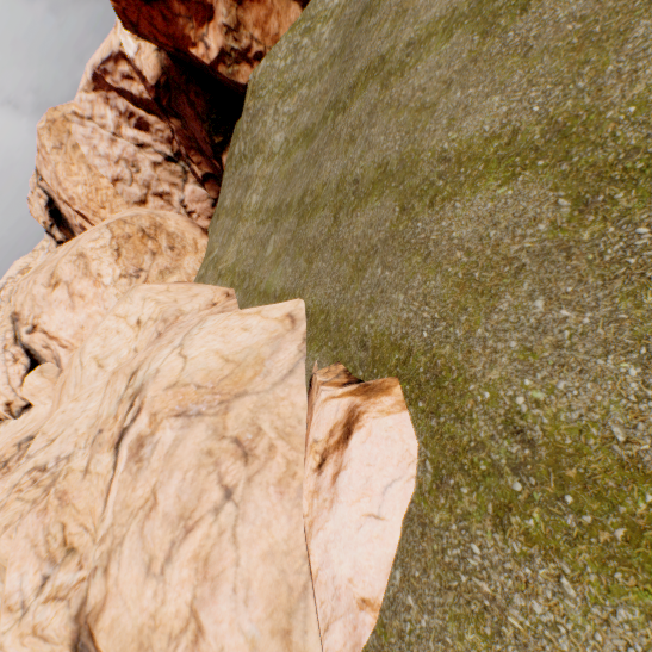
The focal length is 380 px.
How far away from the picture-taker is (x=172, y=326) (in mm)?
11852

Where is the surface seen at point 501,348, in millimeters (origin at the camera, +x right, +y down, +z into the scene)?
(1798, 239, 3913)

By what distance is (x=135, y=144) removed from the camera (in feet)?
170

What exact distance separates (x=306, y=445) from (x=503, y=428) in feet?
9.95

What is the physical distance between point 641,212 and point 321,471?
14.2 ft

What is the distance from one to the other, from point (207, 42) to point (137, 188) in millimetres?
38014

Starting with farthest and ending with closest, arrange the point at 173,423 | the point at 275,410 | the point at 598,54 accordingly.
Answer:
the point at 173,423, the point at 275,410, the point at 598,54

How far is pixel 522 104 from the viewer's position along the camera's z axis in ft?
16.6

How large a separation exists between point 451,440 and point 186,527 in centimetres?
481

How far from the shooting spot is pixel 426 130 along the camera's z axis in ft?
22.4

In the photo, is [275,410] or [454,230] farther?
[275,410]

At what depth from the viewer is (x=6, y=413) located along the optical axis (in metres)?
27.7

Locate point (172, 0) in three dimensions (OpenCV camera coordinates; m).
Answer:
(-9.06, -19.11, 23.25)

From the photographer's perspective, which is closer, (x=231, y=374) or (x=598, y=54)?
(x=598, y=54)

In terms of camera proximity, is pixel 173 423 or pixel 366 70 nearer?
pixel 173 423

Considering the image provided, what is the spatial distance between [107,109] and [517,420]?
63050 mm

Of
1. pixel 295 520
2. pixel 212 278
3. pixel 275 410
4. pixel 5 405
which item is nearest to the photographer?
pixel 295 520

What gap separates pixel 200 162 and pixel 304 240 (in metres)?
30.7

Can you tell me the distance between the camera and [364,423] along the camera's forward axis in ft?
15.9

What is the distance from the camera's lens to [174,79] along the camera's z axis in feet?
101

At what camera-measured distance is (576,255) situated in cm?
367

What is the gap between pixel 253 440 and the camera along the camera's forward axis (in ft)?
23.0

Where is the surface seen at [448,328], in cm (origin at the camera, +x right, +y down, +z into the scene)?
(148, 4, 459)
